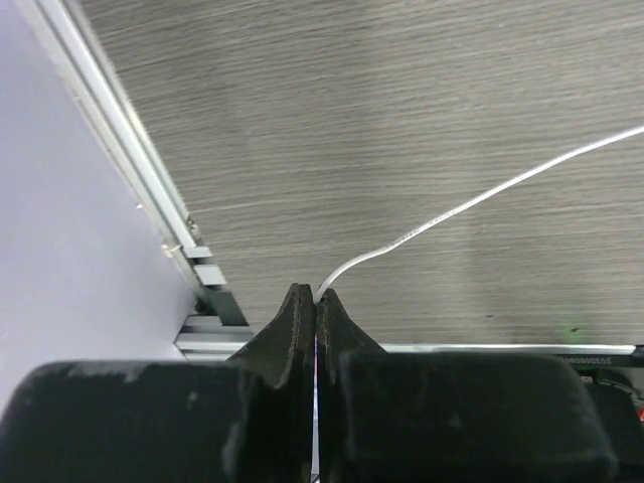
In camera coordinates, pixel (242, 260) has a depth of 10.1 in.
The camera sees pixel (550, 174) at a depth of 7.2 in.
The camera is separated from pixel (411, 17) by 5.8 in.
